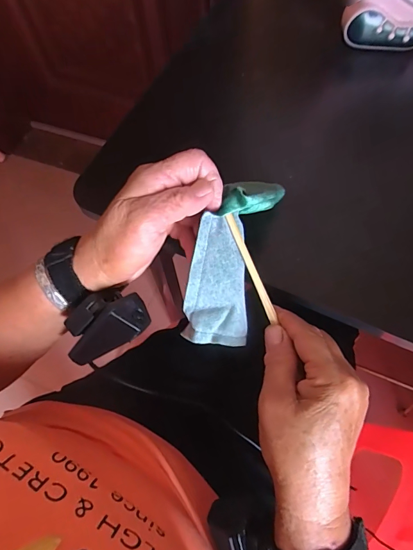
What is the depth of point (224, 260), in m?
0.263
